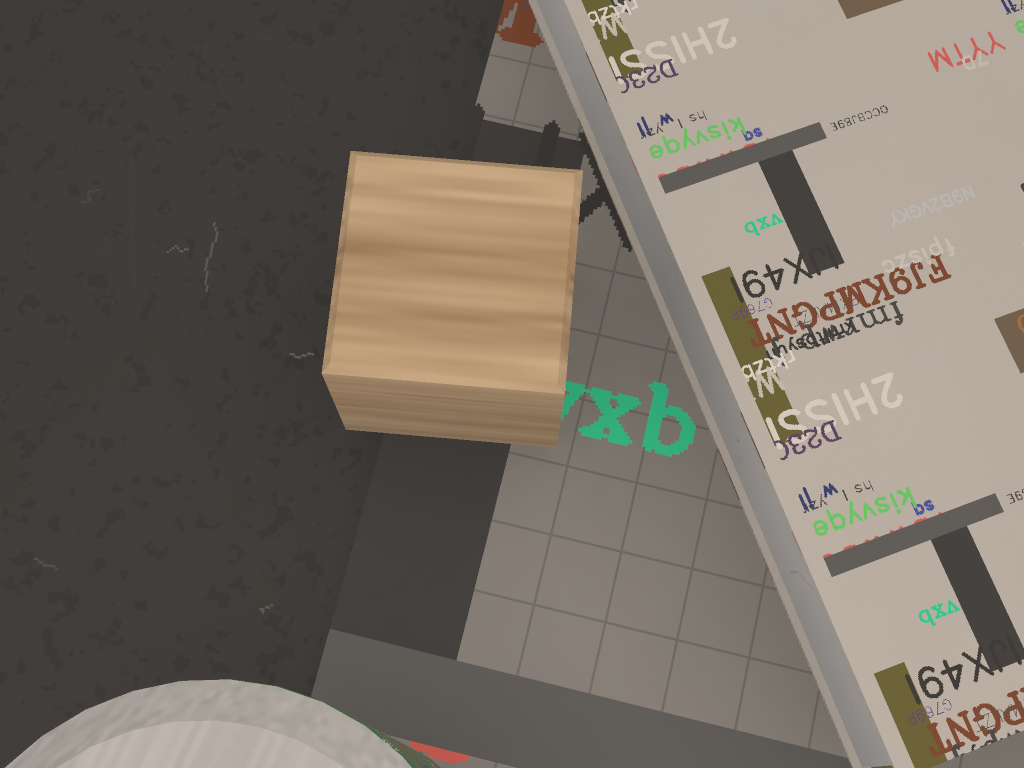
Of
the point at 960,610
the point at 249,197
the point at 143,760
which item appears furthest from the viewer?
the point at 249,197

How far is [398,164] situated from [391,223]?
1.1 cm

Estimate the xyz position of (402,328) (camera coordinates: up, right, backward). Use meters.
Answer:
(0.009, -0.018, -0.240)

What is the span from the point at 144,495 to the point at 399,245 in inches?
2.95

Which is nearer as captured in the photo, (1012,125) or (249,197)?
(1012,125)

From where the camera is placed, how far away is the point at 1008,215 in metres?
0.26

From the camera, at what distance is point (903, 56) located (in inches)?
10.57

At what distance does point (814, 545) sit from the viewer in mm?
243

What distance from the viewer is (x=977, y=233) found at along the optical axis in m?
0.26

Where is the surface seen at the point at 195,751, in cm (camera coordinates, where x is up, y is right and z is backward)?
(-3.4, -2.9, -13.0)

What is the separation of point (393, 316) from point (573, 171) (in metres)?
0.04

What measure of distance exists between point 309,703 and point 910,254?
162 millimetres

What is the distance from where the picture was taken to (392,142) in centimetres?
29.5

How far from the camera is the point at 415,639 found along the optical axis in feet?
0.87

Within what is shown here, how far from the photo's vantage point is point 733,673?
0.27 meters

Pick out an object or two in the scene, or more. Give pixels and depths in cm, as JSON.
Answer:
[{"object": "block", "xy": [453, 298], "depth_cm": 24.1}]

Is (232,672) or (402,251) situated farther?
(232,672)

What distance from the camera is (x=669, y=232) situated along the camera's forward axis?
0.847 feet
